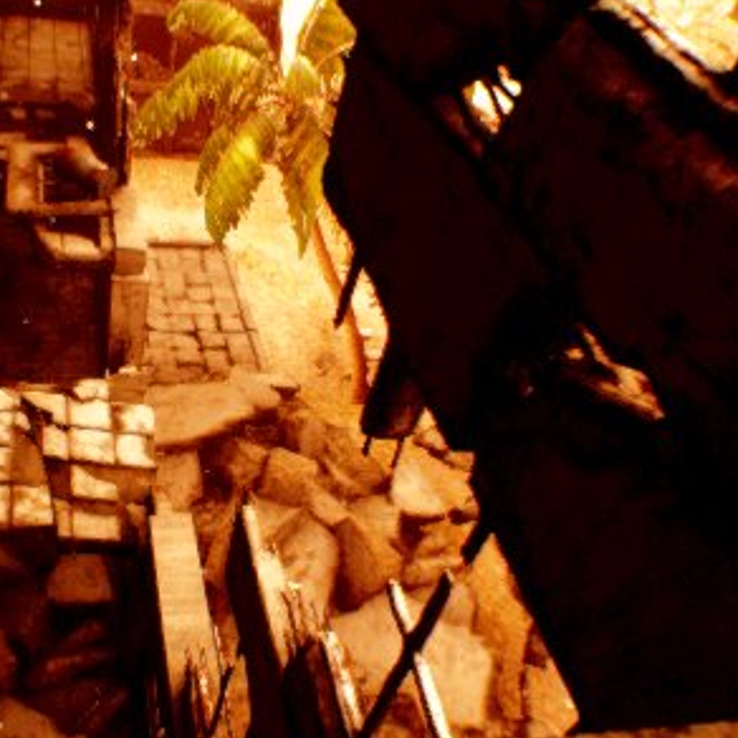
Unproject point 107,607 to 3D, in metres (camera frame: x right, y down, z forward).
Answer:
(-3.50, 3.20, 10.21)

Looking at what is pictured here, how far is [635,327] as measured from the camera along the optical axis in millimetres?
1761

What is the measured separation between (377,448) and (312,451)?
2.93 m

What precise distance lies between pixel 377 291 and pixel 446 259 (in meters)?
0.50

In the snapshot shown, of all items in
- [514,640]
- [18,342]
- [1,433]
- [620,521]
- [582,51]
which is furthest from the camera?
[514,640]

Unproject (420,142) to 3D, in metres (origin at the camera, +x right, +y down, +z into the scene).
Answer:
(0.13, -0.70, 2.64)

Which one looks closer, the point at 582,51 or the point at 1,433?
the point at 582,51

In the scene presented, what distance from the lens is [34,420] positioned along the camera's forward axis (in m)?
9.10

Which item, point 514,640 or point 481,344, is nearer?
point 481,344

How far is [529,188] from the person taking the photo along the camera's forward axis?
82.6 inches

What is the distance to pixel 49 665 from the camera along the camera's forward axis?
8.89 metres

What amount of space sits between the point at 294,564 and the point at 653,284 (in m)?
16.7

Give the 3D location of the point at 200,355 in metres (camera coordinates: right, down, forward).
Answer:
(-5.34, -0.42, 24.80)

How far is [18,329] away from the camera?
1370cm

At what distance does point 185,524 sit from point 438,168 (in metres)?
6.32

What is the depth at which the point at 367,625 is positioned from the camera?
1805cm

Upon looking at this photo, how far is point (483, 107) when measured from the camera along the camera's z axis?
174 ft

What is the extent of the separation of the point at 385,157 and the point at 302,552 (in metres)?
15.9

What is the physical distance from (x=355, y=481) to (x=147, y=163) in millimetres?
19496

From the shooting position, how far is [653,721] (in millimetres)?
1689

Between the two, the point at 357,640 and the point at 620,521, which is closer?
the point at 620,521

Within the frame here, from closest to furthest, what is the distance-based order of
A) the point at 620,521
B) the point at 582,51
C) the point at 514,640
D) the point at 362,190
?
1. the point at 620,521
2. the point at 582,51
3. the point at 362,190
4. the point at 514,640

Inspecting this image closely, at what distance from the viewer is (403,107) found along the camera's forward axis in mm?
2758
